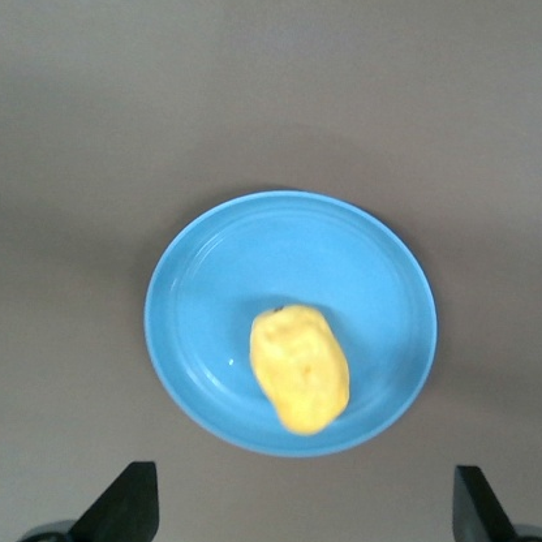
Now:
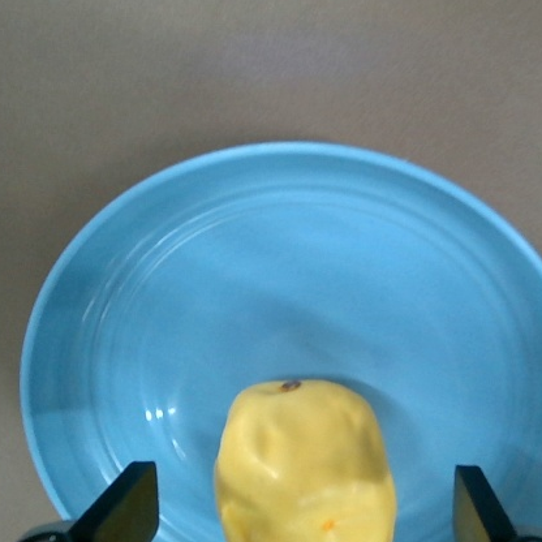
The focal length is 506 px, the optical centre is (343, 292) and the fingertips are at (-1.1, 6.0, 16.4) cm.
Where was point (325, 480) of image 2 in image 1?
[302, 348]
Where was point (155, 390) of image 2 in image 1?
[211, 318]
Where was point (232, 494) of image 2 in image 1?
[260, 362]
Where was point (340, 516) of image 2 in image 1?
[312, 364]
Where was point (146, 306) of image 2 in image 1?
[203, 275]
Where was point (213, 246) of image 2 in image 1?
[235, 240]
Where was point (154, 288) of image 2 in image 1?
[207, 265]
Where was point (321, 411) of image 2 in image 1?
[295, 318]
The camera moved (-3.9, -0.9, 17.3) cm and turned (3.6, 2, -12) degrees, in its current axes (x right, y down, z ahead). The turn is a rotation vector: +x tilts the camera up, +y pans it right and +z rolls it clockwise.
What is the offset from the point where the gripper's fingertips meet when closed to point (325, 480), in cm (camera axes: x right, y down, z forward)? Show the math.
In image 1: (302, 348)
Lens distortion: small
Corrected for the turn = (302, 348) rotated by (-3.6, -2, 12) degrees = (270, 369)
Shift in y = 369 - 480 = -111 px
Pixels from centre = 369 - 292 = 77 px
Depth = (focal length · move down - pixels from centre · move ahead) / shift = (506 · (-0.9) - 77 · 17.3) / (-111) = (-455.4 - 1332.1) / (-111) = -1787.5 / (-111) = 16.1 cm
Right of the camera = (x - centre x) · depth / focal length = (325 - 343) · 16.1 / 506 = -0.6 cm
Down from the camera = (y - centre y) · depth / focal length = (480 - 292) · 16.1 / 506 = 6.0 cm
From the fingertips = (right, down, depth) - fingertips = (-0.6, 6.0, 16.1) - (-1.1, 6.0, 16.4) = (0.5, 0.0, -0.3) cm
Would the fingertips close on that exact spot? yes
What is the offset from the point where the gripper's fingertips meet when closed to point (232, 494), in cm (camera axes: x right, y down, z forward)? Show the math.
In image 1: (260, 362)
Lens distortion: small
Corrected for the turn = (260, 362) rotated by (-3.6, -2, 12) degrees = (225, 374)
Shift in y = 374 - 494 = -120 px
Pixels from centre = 374 - 292 = 82 px
Depth = (focal length · move down - pixels from centre · move ahead) / shift = (506 · (-0.9) - 82 · 17.3) / (-120) = (-455.4 - 1418.6) / (-120) = -1874 / (-120) = 15.6 cm
Right of the camera = (x - centre x) · depth / focal length = (232 - 343) · 15.6 / 506 = -3.4 cm
Down from the camera = (y - centre y) · depth / focal length = (494 - 292) · 15.6 / 506 = 6.2 cm
From the fingertips = (right, down, depth) - fingertips = (-3.4, 6.2, 15.6) - (-1.1, 6.0, 16.4) = (-2.3, 0.2, -0.8) cm
Would the fingertips close on that exact spot? maybe
